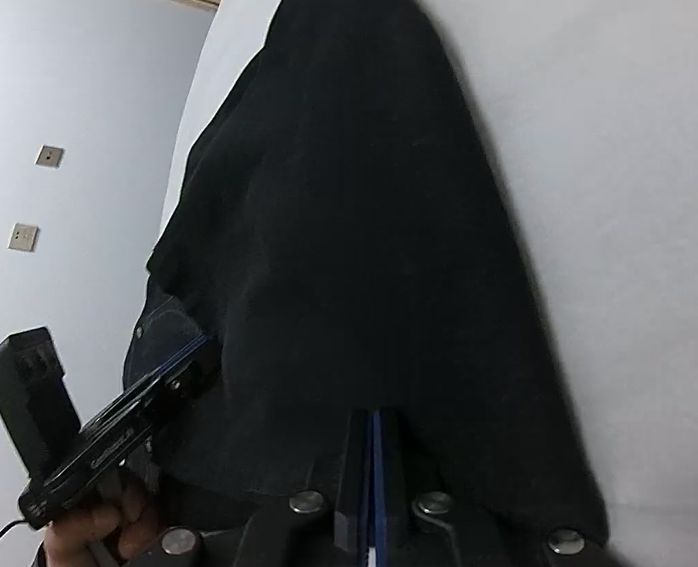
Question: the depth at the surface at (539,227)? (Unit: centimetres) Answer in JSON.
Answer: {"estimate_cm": 10.1}

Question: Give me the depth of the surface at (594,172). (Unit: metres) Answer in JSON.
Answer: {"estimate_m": 0.089}

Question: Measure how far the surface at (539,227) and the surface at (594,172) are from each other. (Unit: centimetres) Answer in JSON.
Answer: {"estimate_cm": 2.1}

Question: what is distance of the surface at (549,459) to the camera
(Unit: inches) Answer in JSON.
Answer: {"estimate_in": 3.2}

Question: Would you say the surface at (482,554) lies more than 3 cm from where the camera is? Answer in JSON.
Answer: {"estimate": true}

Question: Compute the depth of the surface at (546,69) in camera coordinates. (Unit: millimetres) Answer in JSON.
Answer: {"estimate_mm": 104}

